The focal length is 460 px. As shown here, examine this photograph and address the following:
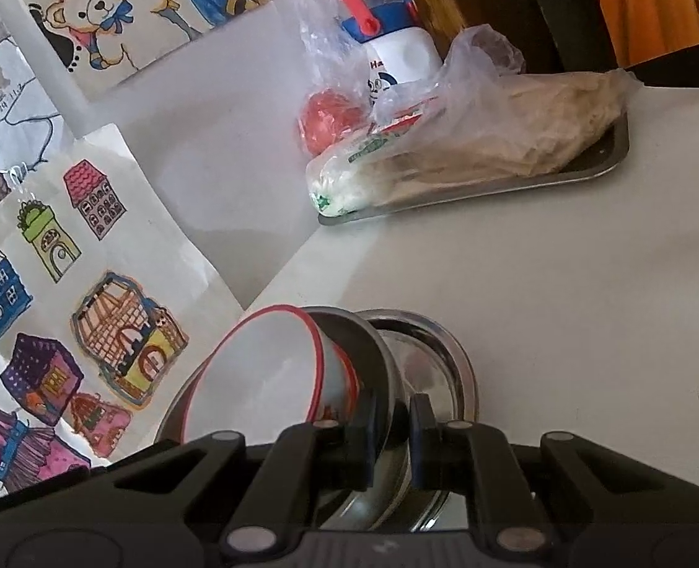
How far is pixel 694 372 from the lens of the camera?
15.7cm

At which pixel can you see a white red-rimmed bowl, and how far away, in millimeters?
(258, 379), 189 millimeters

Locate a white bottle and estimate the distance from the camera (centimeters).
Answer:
(401,50), 42.8 centimeters

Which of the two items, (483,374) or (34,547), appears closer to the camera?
(34,547)

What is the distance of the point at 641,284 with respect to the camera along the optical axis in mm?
209

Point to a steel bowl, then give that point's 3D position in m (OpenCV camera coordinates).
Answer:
(382,354), at (0.011, 0.024, 0.157)

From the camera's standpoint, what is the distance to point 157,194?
38.0cm

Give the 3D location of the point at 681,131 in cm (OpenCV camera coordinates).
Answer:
(25.9, -12.3, 27.8)

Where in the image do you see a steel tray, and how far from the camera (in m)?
(506, 180), 0.333 m

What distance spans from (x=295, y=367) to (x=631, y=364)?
0.495ft

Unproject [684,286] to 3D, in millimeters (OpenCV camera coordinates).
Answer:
(171, 0, 191)

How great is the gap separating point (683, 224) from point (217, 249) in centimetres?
38.0

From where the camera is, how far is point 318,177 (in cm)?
42.4

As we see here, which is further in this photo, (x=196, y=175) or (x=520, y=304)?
(x=196, y=175)

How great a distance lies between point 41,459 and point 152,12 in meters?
0.409

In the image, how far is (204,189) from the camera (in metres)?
0.412

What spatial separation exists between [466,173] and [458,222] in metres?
0.044

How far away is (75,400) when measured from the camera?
0.322m

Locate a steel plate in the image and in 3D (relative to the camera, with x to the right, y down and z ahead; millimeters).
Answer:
(438,360), at (42, 36, 212)

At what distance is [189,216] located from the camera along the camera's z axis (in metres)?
0.402

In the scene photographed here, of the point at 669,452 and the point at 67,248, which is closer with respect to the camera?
the point at 669,452

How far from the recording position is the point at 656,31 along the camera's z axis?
56.3cm

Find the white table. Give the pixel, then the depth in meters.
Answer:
(661, 298), 0.195 meters
